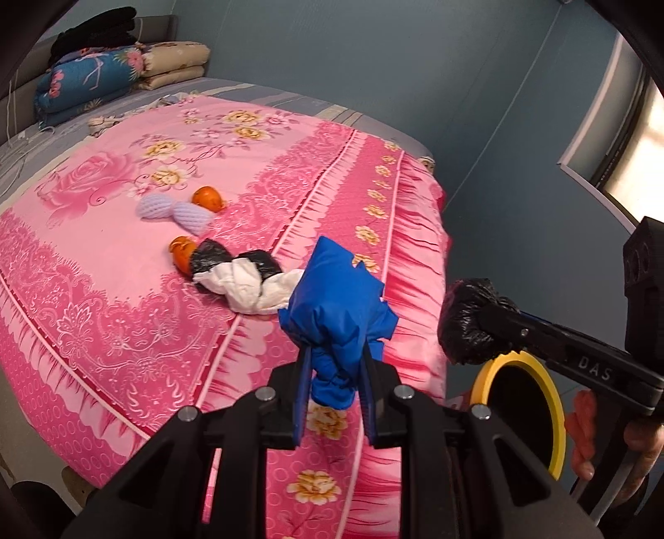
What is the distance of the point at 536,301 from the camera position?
565 millimetres

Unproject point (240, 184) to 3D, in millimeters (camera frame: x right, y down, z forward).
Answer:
(-192, -205, 486)

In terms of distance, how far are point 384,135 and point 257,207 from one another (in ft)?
3.229

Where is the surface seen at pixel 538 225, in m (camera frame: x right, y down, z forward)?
(0.707, -0.192, 0.645)

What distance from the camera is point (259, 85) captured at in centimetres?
133.4

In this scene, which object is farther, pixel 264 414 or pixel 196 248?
pixel 196 248

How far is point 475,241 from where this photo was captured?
1080 mm

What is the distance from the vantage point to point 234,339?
0.921 ft

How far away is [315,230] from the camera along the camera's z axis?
45.6 cm

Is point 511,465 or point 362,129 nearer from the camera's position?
point 511,465

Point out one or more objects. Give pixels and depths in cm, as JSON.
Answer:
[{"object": "tissues", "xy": [249, 286], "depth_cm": 29.1}, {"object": "pink floral bedspread", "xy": [124, 316], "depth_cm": 24.1}]

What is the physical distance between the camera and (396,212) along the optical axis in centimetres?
58.1

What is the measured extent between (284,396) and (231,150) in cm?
64.8

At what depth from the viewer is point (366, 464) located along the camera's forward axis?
0.750ft

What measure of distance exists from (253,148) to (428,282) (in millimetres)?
538

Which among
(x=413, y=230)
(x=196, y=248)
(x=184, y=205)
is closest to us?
(x=196, y=248)

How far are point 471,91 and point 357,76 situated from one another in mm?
712

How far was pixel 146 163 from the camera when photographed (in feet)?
1.449
